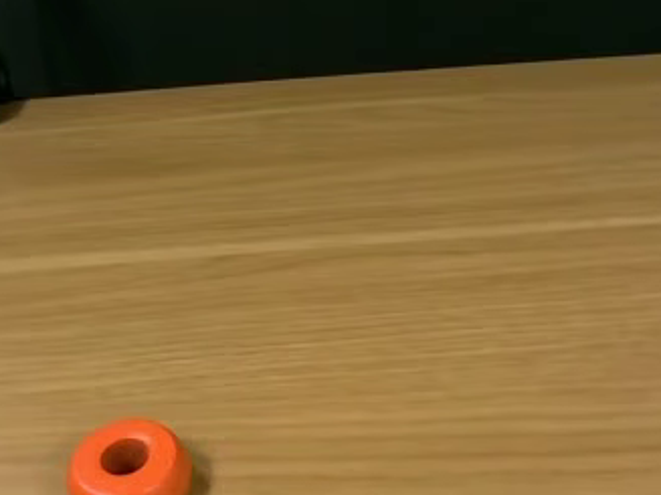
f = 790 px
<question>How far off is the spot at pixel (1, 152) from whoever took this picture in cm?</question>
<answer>The camera is 52.8 cm from the spot at pixel (1, 152).</answer>
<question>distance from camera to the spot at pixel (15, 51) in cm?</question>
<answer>69.4 cm, roughly.</answer>
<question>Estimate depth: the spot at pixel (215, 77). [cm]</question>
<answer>Approximately 70.8 cm.</answer>
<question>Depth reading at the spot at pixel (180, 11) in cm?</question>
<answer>Roughly 67.8 cm from the viewpoint.</answer>
